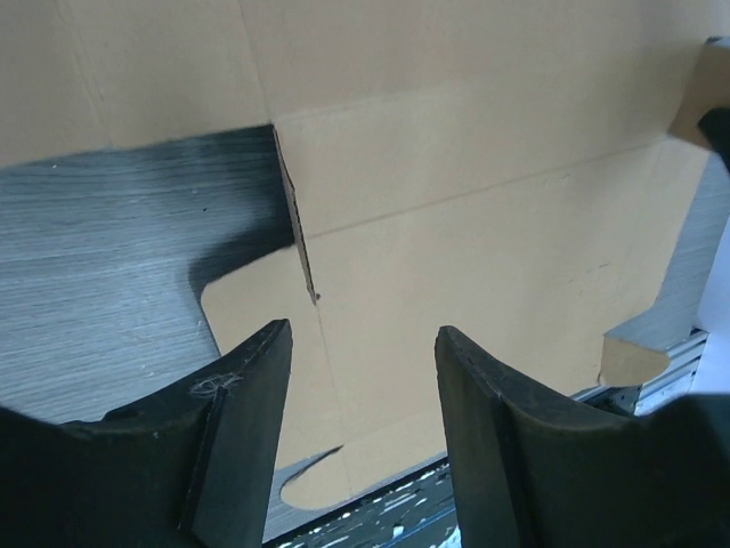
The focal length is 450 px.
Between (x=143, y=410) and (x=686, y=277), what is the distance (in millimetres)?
705

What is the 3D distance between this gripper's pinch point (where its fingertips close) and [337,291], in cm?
10.9

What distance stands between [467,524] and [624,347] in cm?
41.2

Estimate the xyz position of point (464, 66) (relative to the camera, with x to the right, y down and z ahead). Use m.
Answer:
(0.049, -0.103, 0.219)

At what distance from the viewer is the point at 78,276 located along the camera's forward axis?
206 millimetres

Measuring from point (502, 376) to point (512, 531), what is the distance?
1.22 inches

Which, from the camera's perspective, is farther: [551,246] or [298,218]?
[551,246]

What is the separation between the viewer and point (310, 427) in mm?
302

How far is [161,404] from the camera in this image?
0.258 feet

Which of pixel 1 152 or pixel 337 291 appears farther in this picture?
pixel 337 291

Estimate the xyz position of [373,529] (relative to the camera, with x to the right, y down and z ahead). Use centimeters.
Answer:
(0.7, 22.3, 39.0)

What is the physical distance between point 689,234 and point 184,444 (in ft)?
2.186

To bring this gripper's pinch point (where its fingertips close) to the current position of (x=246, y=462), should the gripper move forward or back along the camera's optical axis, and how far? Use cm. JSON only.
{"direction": "back", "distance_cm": 5.2}

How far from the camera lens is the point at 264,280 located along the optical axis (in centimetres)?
23.6

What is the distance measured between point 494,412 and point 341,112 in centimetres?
16.5

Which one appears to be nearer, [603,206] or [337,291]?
[337,291]

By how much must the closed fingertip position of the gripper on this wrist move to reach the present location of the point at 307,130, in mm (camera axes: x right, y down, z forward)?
(-25, -84, 55)

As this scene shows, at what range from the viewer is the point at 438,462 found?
0.406 meters

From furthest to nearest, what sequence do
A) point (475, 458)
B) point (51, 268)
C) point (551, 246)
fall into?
point (551, 246), point (51, 268), point (475, 458)

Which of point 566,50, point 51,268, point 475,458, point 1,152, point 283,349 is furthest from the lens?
point 566,50

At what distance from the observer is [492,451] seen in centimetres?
8.2

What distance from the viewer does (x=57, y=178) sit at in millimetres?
190

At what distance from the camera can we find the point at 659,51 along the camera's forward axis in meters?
0.262

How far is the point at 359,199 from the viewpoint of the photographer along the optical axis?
0.231m

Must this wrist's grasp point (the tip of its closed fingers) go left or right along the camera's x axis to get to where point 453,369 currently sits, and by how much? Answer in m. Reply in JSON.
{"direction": "right", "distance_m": 0.025}

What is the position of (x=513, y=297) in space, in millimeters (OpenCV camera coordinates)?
(107, 15, 322)

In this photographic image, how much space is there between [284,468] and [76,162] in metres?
0.229
